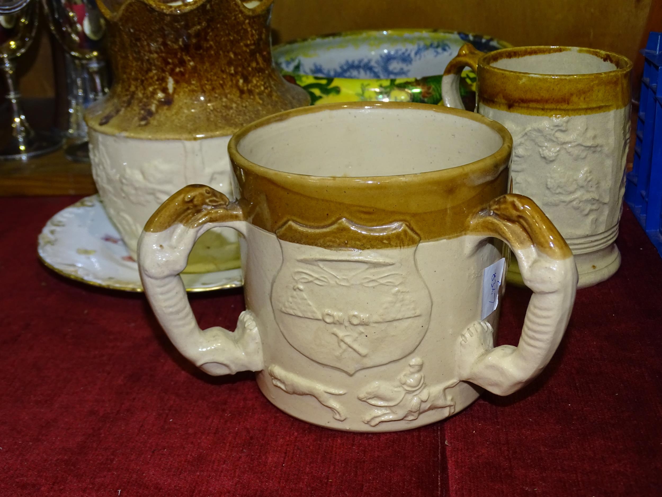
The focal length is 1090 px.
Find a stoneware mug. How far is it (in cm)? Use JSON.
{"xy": [367, 264], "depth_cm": 54.5}
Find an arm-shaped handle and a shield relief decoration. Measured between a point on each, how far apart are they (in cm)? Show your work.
Arm-shaped handle: at (543, 305), depth ≈ 53.9 cm
Shield relief decoration: at (351, 296), depth ≈ 55.2 cm
Gap in the image plane ≈ 9.5 cm
Depth gap = 55.2 - 53.9 = 1.3 cm
Total distance = sqrt(gap in the image plane^2 + depth gap^2) = sqrt(9.5^2 + 1.3^2) = 9.6 cm
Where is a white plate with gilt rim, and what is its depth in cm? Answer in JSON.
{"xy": [104, 252], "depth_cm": 79.0}
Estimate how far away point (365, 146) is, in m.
0.667
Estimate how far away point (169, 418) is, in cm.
62.6
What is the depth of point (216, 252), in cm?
74.0
